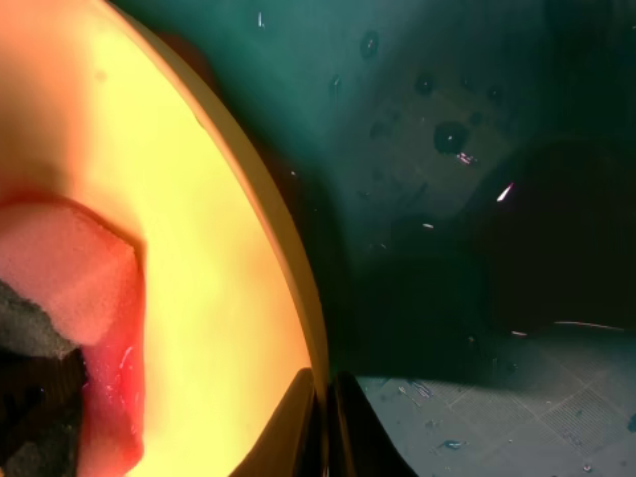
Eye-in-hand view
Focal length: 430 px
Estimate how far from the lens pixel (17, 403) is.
120 millimeters

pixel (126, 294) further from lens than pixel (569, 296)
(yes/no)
yes

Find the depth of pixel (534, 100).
72 millimeters

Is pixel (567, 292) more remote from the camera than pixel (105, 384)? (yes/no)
no

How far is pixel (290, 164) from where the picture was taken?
95 millimeters

